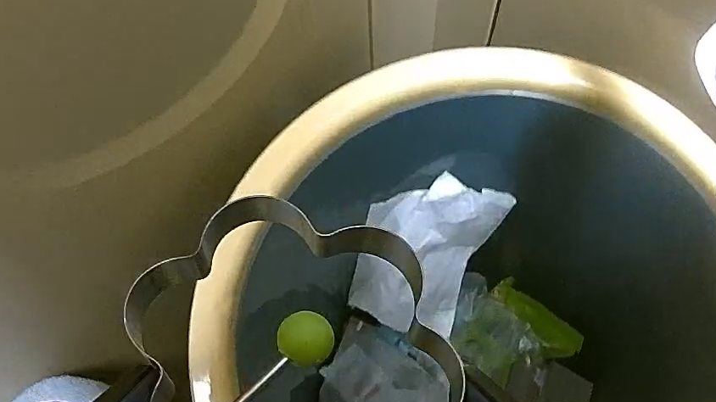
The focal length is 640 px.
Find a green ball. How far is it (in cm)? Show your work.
Location: (304, 335)
Endpoints: (276, 338), (334, 338)
Span in the image = 334 - 276 = 58 px
Physical span ≈ 1.4 cm
Depth = focal length · physical span / span in the image = 640 · 1.4 / 58 = 15.4 cm
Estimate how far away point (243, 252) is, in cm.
27.6
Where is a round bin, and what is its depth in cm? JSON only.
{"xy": [610, 231], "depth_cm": 36.6}
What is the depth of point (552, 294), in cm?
45.4
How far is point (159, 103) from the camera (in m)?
0.242
